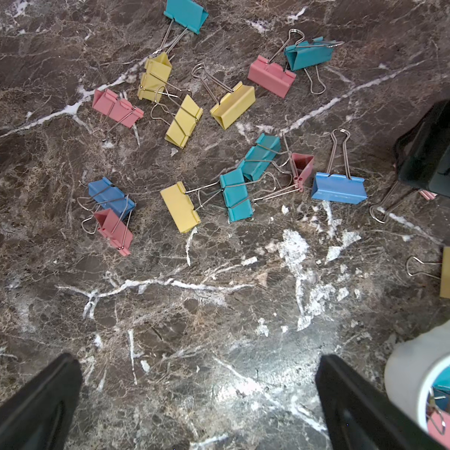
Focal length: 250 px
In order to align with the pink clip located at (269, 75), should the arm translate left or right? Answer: right
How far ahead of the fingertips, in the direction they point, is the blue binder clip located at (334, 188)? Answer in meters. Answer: about 0.195 metres
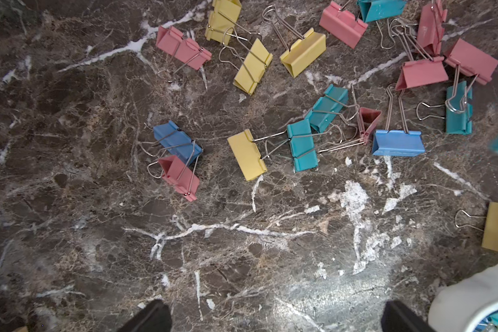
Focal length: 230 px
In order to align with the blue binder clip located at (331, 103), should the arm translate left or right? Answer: right
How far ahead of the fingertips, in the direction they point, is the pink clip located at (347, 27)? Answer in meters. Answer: about 0.240 metres
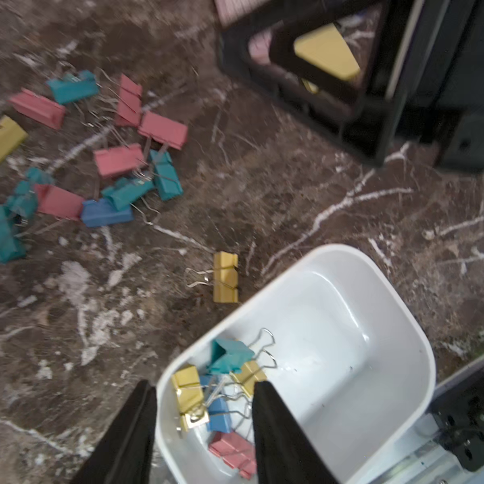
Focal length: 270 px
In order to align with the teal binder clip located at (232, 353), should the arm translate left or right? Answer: right
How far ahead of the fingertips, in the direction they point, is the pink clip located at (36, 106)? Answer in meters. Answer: about 0.279 metres
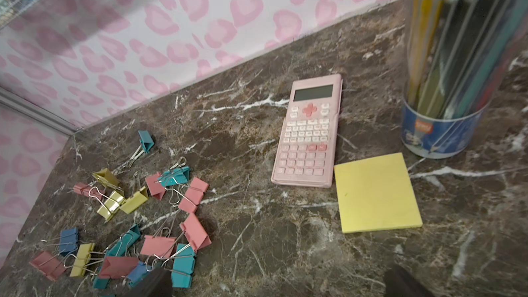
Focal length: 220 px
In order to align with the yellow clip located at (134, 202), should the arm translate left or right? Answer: left
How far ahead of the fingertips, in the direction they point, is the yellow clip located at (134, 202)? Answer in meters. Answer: about 0.268 metres
